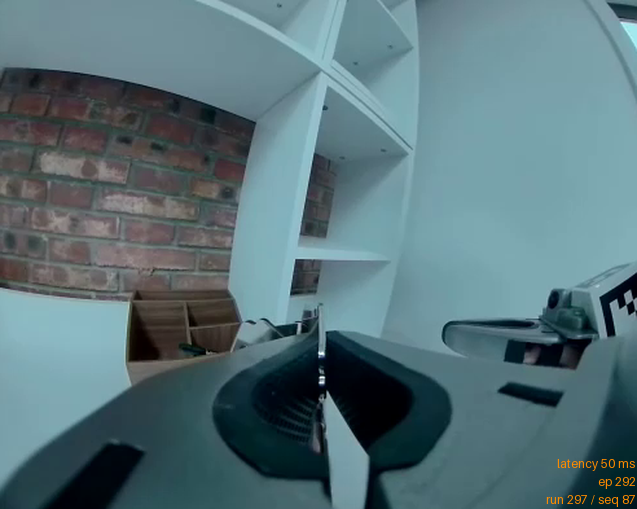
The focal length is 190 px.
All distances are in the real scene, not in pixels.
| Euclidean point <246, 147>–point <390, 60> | 0.50 meters. |
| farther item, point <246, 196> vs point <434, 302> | Point <434, 302>. |
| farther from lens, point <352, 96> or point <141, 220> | Point <141, 220>. |
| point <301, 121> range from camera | 0.23 meters. |
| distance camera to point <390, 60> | 0.40 meters. |
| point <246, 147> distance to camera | 0.45 meters. |
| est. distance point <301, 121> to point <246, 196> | 0.19 meters. |
